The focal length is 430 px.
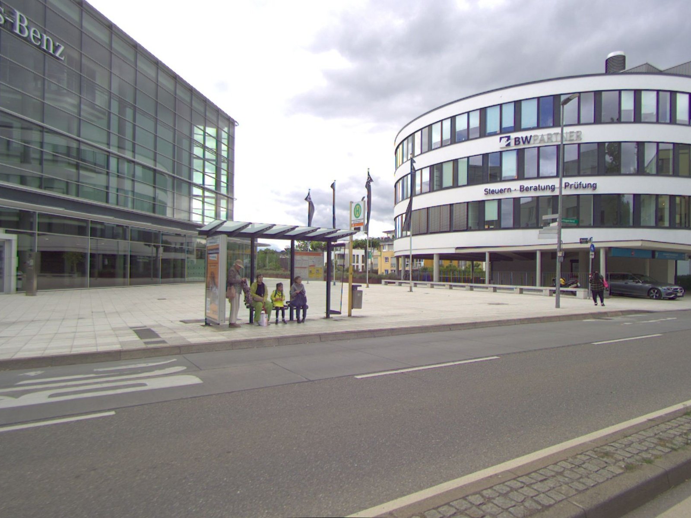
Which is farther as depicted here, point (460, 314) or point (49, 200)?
point (49, 200)

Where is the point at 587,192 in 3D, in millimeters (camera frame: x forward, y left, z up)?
(31851, -17953, 4729)

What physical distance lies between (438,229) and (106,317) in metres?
29.7

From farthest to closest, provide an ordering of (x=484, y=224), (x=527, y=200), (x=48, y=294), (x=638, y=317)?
1. (x=527, y=200)
2. (x=484, y=224)
3. (x=48, y=294)
4. (x=638, y=317)

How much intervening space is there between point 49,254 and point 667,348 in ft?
214

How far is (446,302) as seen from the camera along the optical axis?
712 inches

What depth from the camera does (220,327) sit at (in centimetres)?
991

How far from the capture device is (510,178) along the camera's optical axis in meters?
33.6

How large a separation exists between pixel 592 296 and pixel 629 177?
54.6 feet

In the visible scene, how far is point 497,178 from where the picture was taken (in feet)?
112

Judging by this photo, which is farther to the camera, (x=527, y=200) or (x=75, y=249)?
(x=75, y=249)

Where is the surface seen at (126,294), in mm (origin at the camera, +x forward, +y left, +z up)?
(20665, 10743, -1654)

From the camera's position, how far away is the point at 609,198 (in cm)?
3600

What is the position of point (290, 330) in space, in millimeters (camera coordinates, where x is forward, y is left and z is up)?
(9399, 1211, -1523)

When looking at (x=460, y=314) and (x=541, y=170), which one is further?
(x=541, y=170)

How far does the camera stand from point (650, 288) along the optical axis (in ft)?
81.4

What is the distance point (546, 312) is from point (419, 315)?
4609 millimetres

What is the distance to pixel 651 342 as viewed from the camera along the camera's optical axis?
8931 millimetres

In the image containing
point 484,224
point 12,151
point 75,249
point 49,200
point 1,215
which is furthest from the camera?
point 75,249

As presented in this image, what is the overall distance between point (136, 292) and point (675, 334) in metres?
21.7

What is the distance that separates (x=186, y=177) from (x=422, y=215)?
69.2 ft

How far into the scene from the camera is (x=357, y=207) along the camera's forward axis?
12.9 metres

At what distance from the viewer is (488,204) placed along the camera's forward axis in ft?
114
